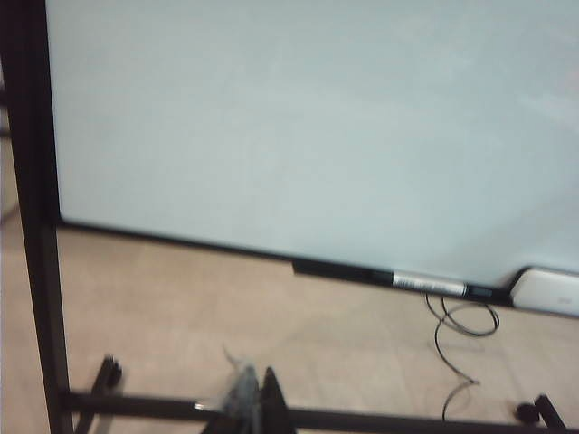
range to the spot at pixel (152, 400) (cm): 72.3
nearer to lens (the spot at pixel (556, 212) / the spot at pixel (231, 84)): spot at pixel (231, 84)
the spot at pixel (90, 332)–the spot at pixel (289, 363) distance (cm): 58.5
the spot at pixel (90, 332) distance from viewpoint (cm): 118.7
the spot at pixel (232, 190) range from camera (cm): 49.0
depth order the spot at pixel (424, 419) vs the spot at pixel (289, 363) - farther: spot at pixel (289, 363)
